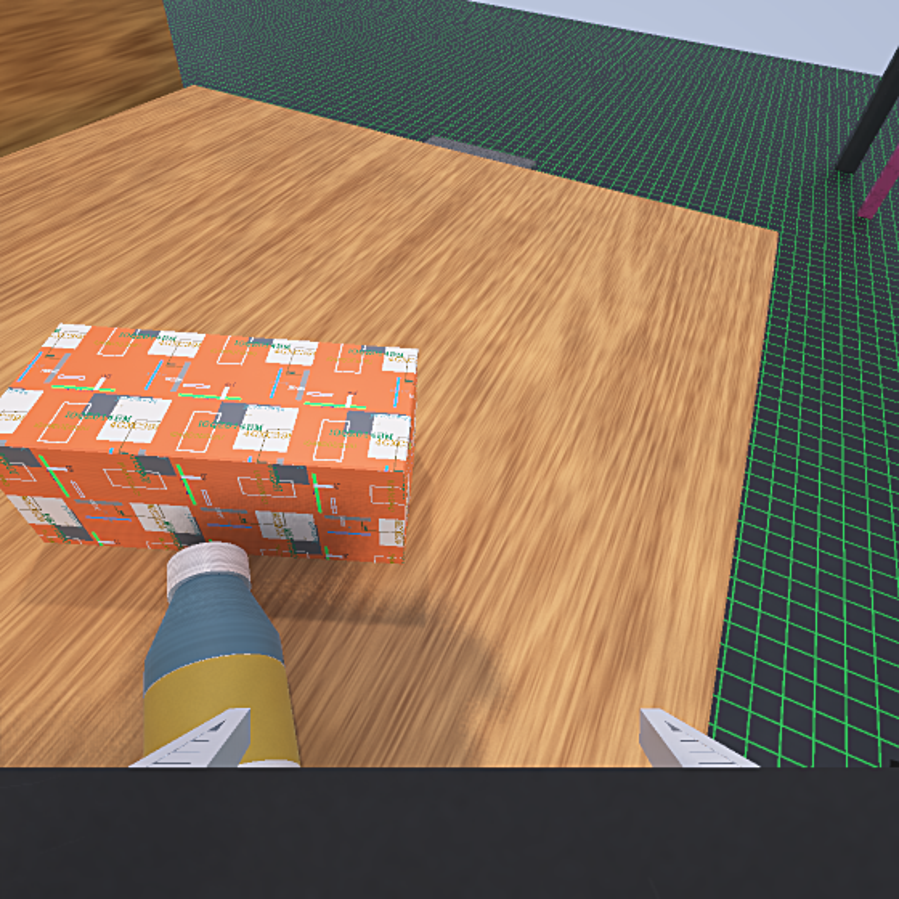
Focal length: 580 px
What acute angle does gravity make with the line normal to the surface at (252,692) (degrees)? 37 deg.
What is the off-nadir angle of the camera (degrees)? 42 deg.
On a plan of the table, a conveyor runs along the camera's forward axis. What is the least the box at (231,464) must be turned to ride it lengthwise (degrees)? 88 deg.
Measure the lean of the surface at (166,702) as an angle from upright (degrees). 59 deg.
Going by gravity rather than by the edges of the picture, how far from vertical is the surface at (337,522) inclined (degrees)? 0 deg.
